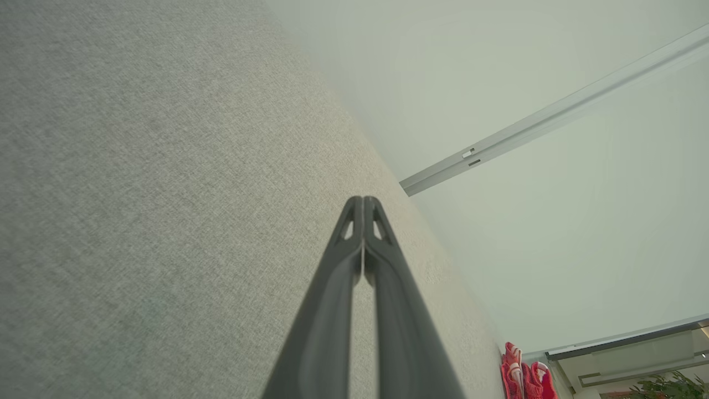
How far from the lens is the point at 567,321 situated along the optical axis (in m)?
1.05

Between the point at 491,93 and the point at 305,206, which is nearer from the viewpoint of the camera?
the point at 305,206

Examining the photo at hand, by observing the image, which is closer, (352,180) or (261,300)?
(261,300)

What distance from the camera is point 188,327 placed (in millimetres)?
143

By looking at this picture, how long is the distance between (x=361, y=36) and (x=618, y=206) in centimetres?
88.7

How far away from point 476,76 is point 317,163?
567mm

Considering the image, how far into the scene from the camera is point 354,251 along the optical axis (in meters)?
0.08

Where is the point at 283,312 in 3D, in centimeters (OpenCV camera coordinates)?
(-4.9, 8.6, 18.8)

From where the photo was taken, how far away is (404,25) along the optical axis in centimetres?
63.4

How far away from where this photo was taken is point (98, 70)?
0.505 feet

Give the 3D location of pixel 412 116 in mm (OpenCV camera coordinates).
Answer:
(165, -205, 743)

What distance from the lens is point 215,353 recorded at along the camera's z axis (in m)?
0.15

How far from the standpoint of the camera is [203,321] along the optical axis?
14.9cm

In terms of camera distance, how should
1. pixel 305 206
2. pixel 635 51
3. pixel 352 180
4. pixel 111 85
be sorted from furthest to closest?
pixel 635 51
pixel 352 180
pixel 305 206
pixel 111 85

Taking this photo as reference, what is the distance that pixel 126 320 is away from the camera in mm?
125

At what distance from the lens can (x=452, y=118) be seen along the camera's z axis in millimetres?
727

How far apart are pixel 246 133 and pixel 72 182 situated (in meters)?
0.12

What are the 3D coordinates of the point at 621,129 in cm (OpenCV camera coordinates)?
(69.4, -15.8, 66.8)

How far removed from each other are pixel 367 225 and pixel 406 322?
35 mm

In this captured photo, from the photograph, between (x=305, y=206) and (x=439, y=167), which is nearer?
(x=305, y=206)

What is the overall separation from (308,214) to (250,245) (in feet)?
0.22

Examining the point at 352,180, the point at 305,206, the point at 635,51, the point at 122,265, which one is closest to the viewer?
the point at 122,265

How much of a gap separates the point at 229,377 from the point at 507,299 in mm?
1171
